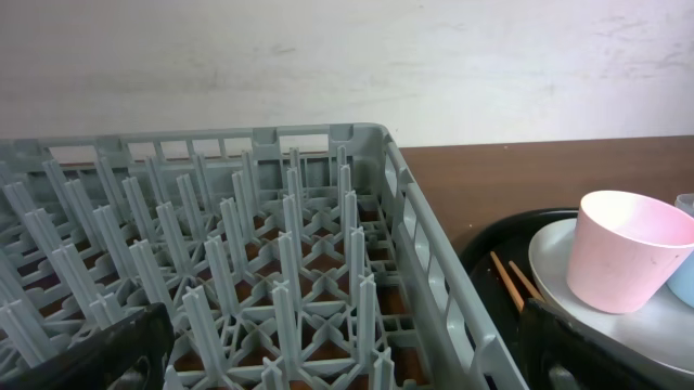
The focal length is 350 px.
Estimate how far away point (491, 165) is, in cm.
57.6
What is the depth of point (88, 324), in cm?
28.3
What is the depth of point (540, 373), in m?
0.086
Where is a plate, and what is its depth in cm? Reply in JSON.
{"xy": [654, 330], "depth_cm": 28.6}
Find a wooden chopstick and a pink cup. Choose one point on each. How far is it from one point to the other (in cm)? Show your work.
Wooden chopstick: pixel (514, 267), depth ≈ 35.4 cm
Pink cup: pixel (605, 272), depth ≈ 27.8 cm
Gap across the image ≈ 3.9 cm
Depth gap = 35.4 - 27.8 = 7.6 cm
Total distance = √(gap across the image² + depth gap²) = √(3.9² + 7.6²) = 8.5 cm
